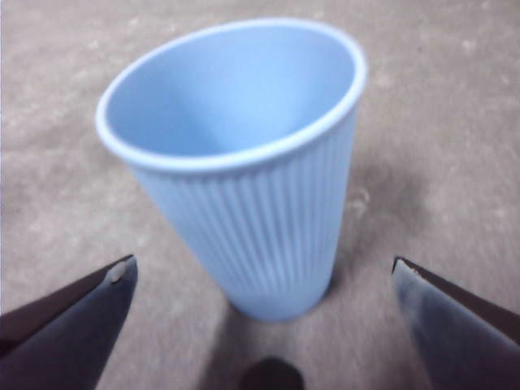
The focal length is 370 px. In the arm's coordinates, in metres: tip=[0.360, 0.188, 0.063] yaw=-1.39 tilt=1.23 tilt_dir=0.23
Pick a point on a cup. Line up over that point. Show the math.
Cup: at (243, 179)
Going straight down, the gripper lands at: (269, 279)
Error right in the picture ≈ 0.001 m
Error up in the picture ≈ -0.013 m, ignoring height (the point only appears above the landing spot because of the viewpoint)
Picture right, in the arm's axes = (cos(yaw), sin(yaw)) = (cos(-1.39), sin(-1.39)) = (0.180, -0.984)
Picture up, in the arm's axes = (-sin(yaw), cos(yaw)) = (0.984, 0.180)
Move = error right × picture right + error up × picture up = 0.001 × (0.180, -0.984) + (-0.013) × (0.984, 0.180) = (-0.013, -0.003) m
New position = tip + move = (0.360, 0.188) + (-0.013, -0.003) = (0.347, 0.185) m
Length of the move = √((-0.013)² + (-0.003)²) = 0.013 m
Already lined up (within 0.02 m)? 0.013 < 0.02, so yes
